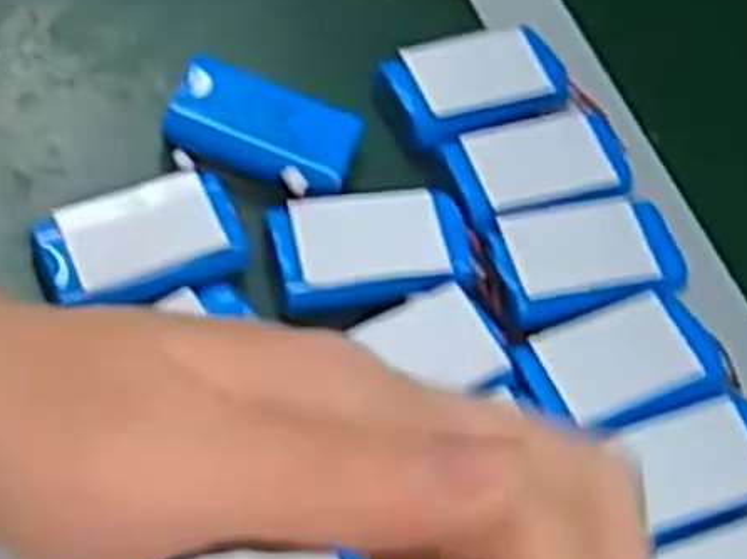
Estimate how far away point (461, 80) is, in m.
0.458
